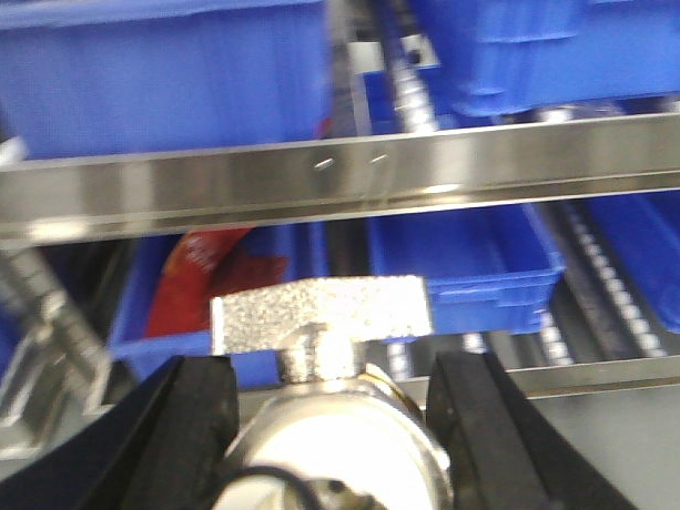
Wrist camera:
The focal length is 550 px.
**Question:** What's the distance to the steel shelf rail located at (x=336, y=174) from the camera position?
**Answer:** 572 millimeters

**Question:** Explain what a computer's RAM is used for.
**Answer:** RAM temporarily holds the data and programs that the computer is currently using.

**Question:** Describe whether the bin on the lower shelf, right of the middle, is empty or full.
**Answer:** It looks empty.

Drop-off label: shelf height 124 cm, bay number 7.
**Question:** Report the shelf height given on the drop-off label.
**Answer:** The shelf height on the label is 124 cm.

**Question:** depth of the spot located at (x=336, y=446)
**Answer:** 103 millimeters

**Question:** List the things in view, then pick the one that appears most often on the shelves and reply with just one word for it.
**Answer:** Bins

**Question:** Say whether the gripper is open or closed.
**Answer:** The gripper's black fingers are apart, with a shiny metallic object between them.

**Question:** How long would a straight line from the spot located at (x=336, y=446) to the steel shelf rail located at (x=336, y=174) be?
**Answer:** 485 millimeters

